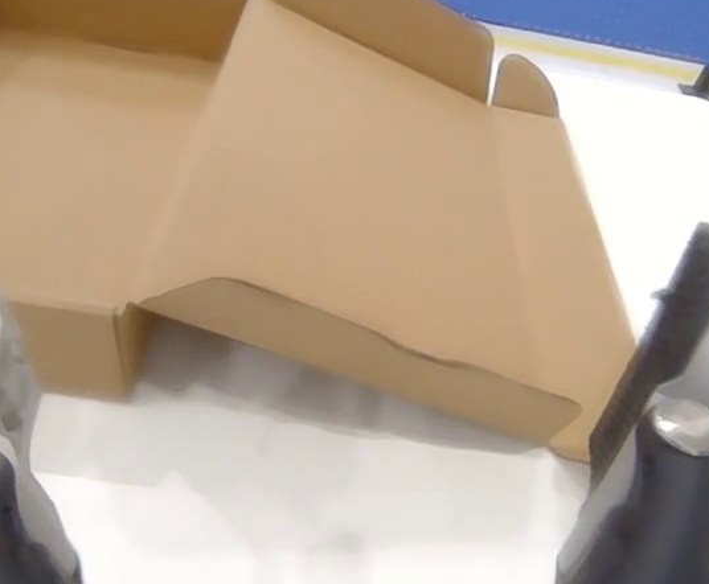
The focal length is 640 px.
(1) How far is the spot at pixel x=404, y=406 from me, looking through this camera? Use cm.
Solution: 32.1 centimetres
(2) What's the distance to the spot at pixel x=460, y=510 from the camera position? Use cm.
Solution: 29.0 centimetres
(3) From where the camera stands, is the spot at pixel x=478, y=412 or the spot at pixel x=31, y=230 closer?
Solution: The spot at pixel x=478, y=412
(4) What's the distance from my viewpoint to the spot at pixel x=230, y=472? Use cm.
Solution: 28.3 centimetres
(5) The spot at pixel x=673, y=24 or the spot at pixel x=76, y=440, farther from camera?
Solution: The spot at pixel x=673, y=24
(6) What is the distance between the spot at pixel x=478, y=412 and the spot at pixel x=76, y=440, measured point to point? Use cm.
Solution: 17.8 centimetres
